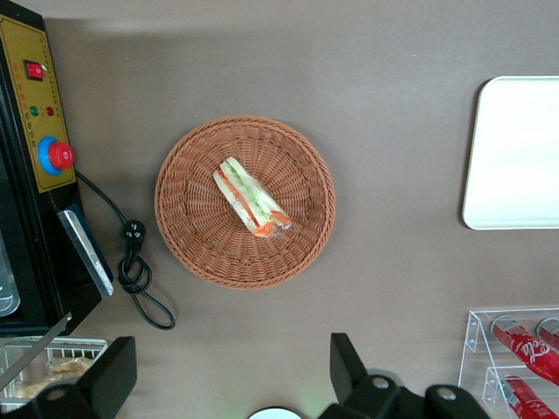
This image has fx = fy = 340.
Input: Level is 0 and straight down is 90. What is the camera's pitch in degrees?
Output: 76
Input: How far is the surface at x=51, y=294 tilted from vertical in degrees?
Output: 44
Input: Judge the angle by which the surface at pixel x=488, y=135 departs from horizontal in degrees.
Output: 0
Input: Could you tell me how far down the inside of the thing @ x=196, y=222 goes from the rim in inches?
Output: 1.6
